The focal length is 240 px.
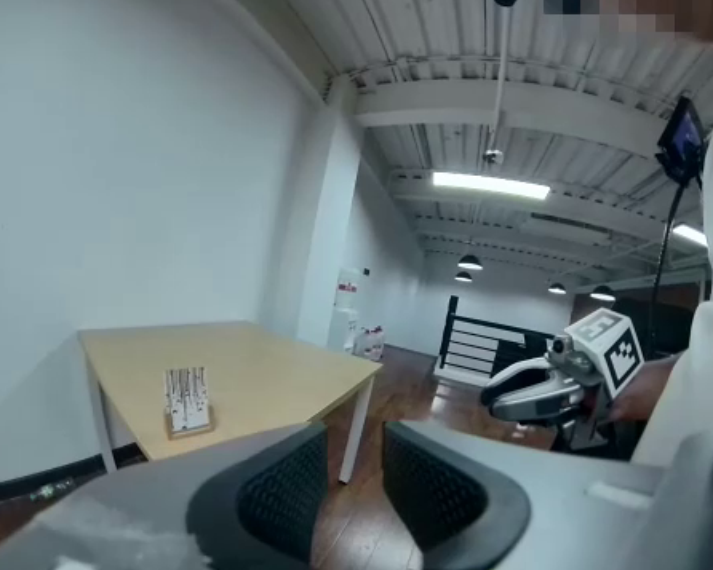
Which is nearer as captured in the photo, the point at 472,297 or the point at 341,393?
the point at 341,393

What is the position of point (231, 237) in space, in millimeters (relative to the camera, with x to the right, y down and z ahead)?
(-710, -279, 1263)

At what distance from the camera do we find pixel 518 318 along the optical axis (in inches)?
169.35

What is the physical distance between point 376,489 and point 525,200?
3706 mm

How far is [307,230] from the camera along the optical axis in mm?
1619

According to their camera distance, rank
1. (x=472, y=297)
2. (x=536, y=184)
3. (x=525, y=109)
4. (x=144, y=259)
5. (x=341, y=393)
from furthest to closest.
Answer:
1. (x=472, y=297)
2. (x=536, y=184)
3. (x=525, y=109)
4. (x=144, y=259)
5. (x=341, y=393)

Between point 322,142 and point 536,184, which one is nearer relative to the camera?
point 322,142

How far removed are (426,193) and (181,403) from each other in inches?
142.38

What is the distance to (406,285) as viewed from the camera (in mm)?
4973

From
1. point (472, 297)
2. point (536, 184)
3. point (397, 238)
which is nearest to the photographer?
point (536, 184)

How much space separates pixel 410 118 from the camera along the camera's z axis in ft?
5.869

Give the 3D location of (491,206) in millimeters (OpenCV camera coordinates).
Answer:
(2302, -1346, 3767)

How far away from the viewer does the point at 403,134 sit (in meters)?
2.478

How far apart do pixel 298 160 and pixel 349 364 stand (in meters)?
1.455

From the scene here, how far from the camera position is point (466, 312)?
4599 millimetres

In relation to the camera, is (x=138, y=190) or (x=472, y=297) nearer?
(x=138, y=190)

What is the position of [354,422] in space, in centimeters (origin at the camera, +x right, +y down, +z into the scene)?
(-0.7, 70.9, 113.6)

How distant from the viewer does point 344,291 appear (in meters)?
2.311

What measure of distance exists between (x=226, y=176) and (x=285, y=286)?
2.670 ft

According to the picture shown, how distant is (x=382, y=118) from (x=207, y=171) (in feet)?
4.976

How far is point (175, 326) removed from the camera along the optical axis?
0.999 meters

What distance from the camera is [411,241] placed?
4.912m

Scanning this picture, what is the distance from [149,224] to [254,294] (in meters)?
0.772
